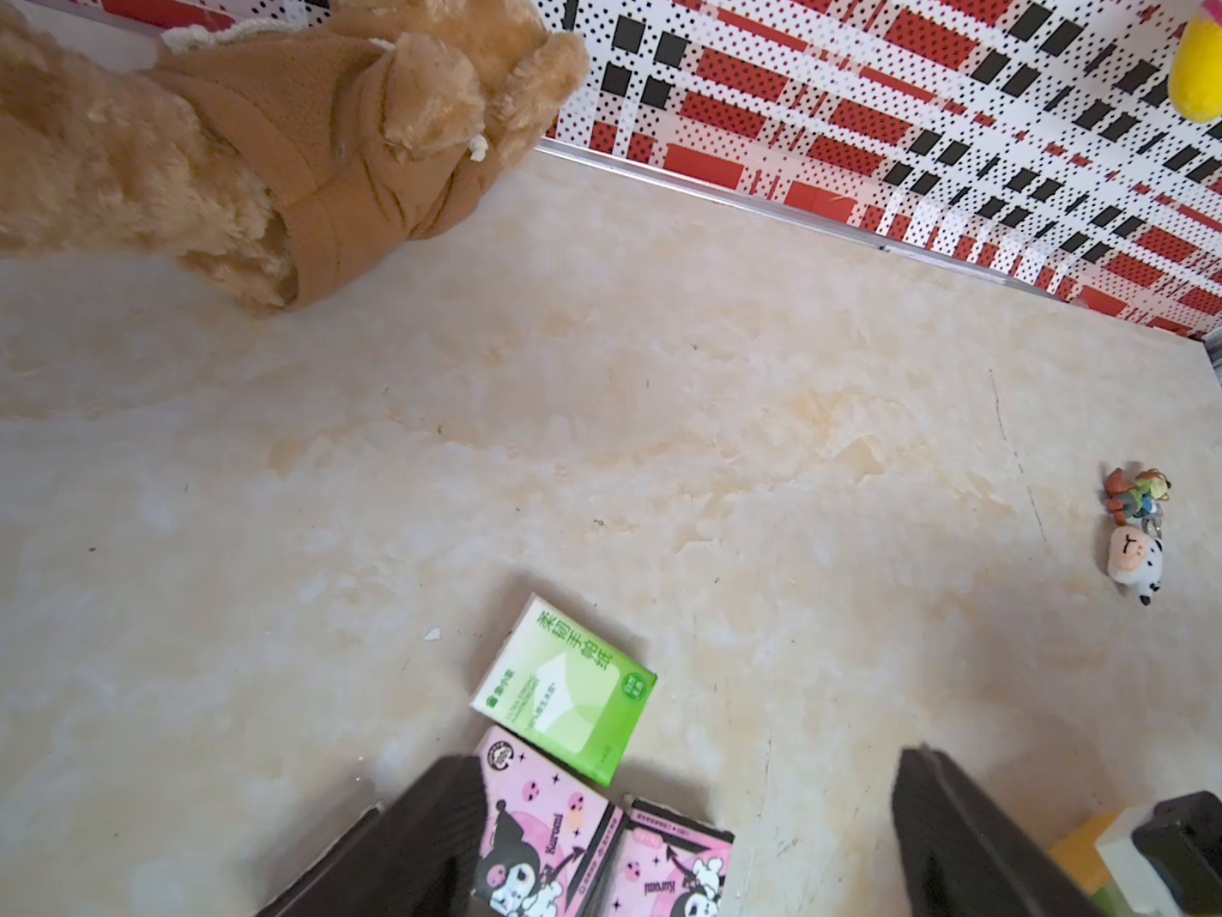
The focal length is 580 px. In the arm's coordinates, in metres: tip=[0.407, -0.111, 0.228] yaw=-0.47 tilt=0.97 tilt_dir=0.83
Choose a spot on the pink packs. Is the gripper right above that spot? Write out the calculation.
Pink packs: at (541, 847)
Going straight down, the gripper lands at: (528, 764)
Gap right in the image ≈ 0.010 m
Gap up in the image ≈ -0.030 m
Image right, in the arm's axes = (cos(yaw), sin(yaw)) = (cos(-0.47), sin(-0.47)) = (0.892, -0.453)
Image up, in the arm's axes = (-sin(yaw), cos(yaw)) = (0.453, 0.892)
Move = gap right × image right + gap up × image up = 0.010 × (0.892, -0.453) + (-0.030) × (0.453, 0.892) = (-0.005, -0.031) m
Target = tip + move = (0.407, -0.111) + (-0.005, -0.031) = (0.402, -0.142) m
Length of the move = √((-0.005)² + (-0.031)²) = 0.031 m
Lined up (within 0.02 m)? 0.031 ≥ 0.02, so no
